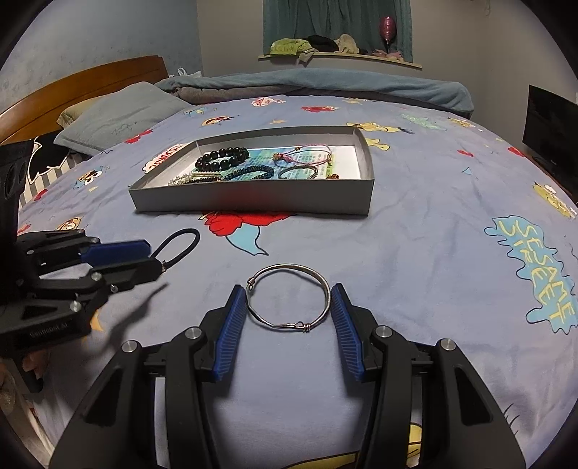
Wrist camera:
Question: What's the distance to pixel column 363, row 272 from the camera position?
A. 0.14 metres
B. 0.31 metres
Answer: A

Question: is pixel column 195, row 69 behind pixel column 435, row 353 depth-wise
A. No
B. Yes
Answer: B

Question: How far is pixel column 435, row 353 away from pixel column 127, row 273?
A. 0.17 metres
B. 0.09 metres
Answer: A

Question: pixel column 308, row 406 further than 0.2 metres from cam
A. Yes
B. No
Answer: B

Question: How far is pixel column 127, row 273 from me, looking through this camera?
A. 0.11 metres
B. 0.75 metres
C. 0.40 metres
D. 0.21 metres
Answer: A

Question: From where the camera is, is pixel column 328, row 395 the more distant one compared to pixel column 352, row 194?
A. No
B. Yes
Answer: A

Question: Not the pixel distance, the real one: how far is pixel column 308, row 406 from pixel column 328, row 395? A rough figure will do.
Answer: 0.01 metres

